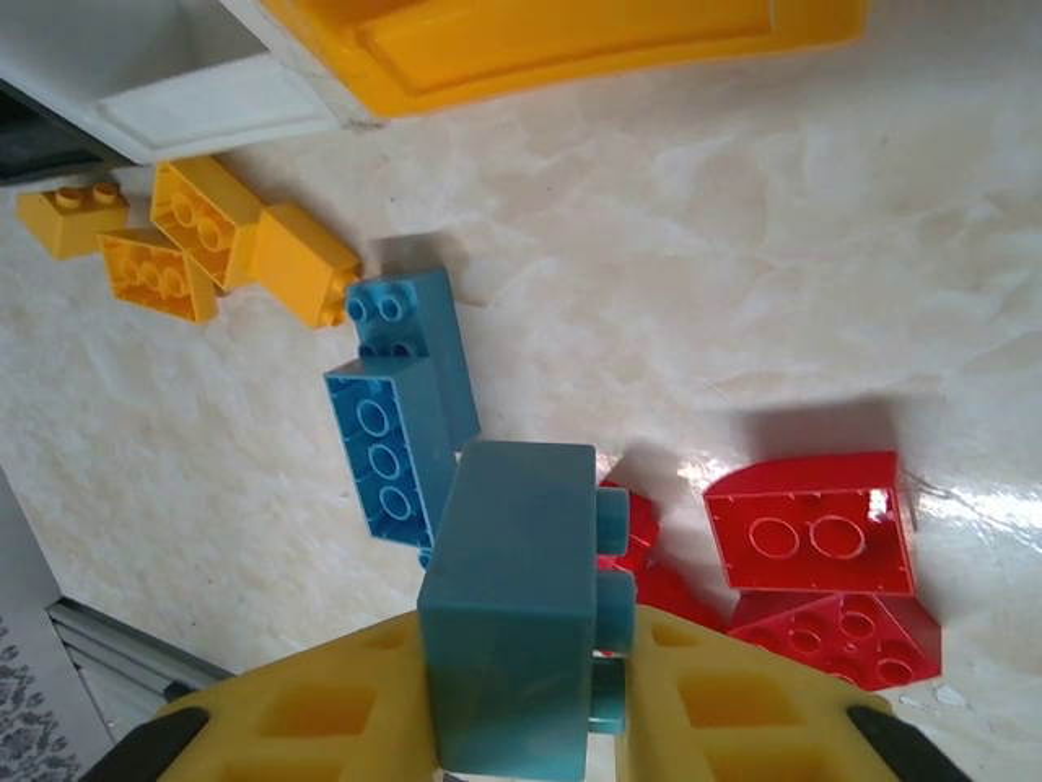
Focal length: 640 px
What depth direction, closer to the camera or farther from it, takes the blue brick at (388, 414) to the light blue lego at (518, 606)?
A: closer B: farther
A

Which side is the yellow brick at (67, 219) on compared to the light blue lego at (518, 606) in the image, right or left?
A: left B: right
A

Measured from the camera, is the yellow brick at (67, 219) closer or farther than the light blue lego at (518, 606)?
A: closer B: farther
B

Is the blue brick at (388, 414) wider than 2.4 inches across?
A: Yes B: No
B

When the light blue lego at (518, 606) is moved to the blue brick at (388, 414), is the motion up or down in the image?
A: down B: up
B

